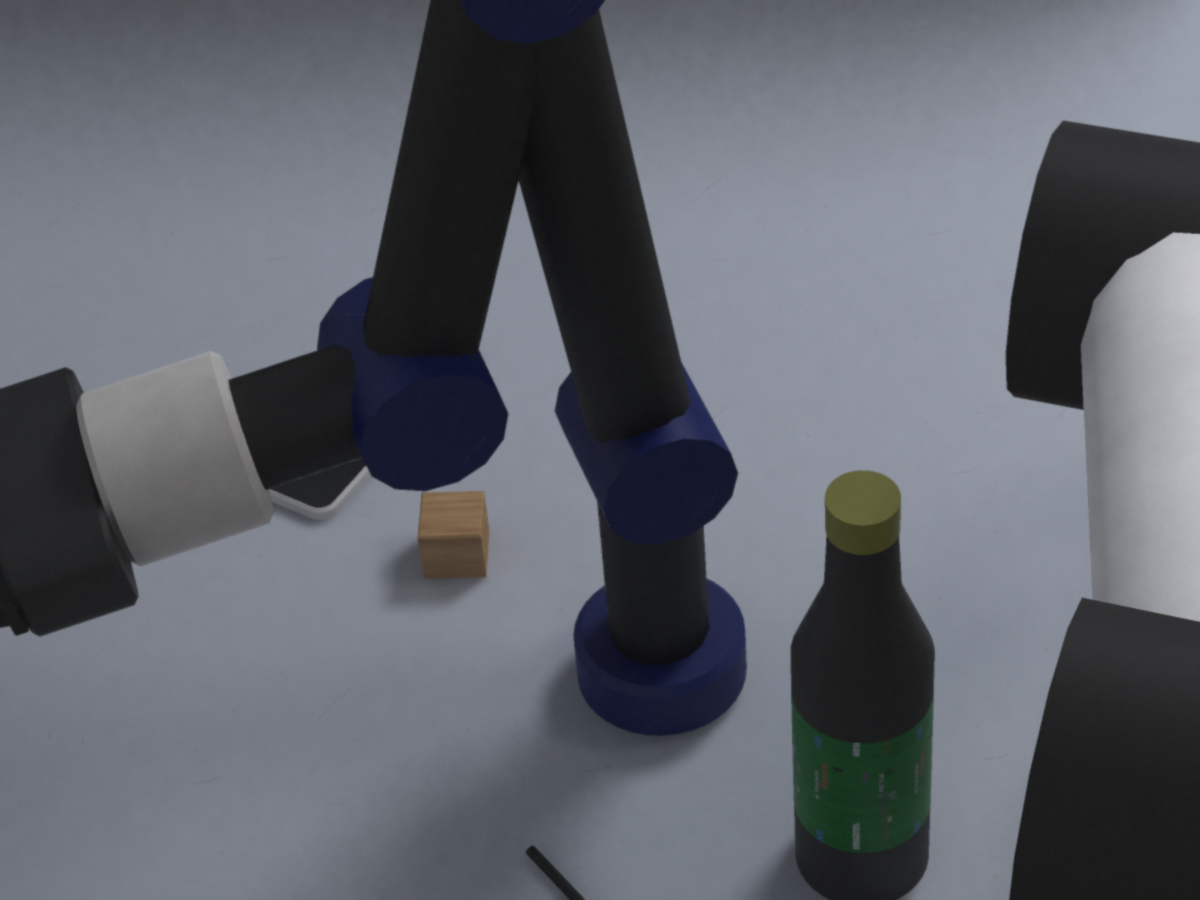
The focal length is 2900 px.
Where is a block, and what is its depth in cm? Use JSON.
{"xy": [453, 534], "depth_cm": 141.4}
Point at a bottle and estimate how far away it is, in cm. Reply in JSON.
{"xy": [862, 707], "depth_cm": 118.4}
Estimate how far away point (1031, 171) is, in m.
1.625
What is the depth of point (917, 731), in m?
1.209
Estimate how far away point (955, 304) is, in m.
1.553
